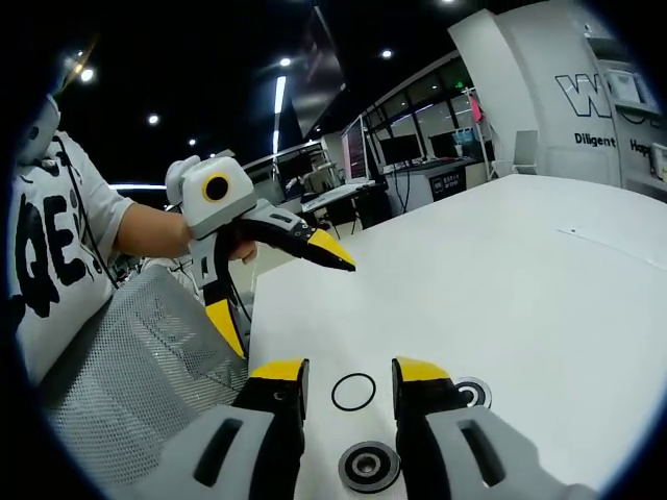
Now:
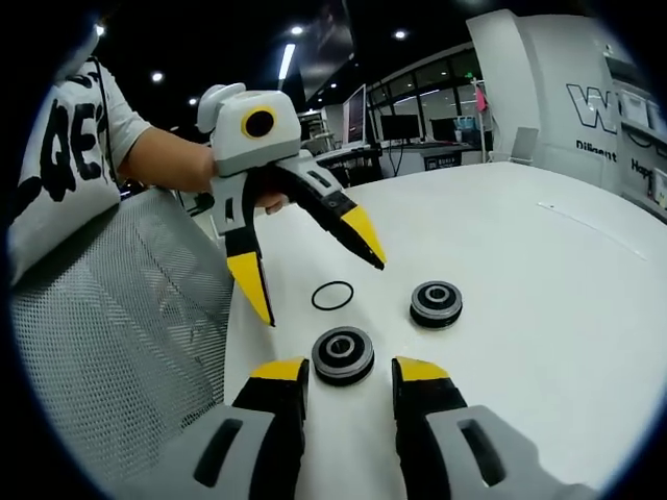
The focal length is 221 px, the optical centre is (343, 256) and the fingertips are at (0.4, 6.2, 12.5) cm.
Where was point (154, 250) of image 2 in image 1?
[164, 335]
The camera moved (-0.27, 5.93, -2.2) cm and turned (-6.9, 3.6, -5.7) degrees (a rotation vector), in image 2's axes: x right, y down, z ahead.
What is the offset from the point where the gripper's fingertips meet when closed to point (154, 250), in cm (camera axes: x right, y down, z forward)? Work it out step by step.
Same point in image 1: (164, 335)
Lens distortion: too large to triangulate
Depth by eye ~ 18.6 cm
Right of the camera ~ -21.8 cm
Down from the camera ~ -0.7 cm
Offset = (right, down, depth) - fingertips = (-21.8, -0.7, 18.6) - (0.4, 6.2, 12.5) = (-22.2, -6.9, 6.1) cm
Between the fingers? no
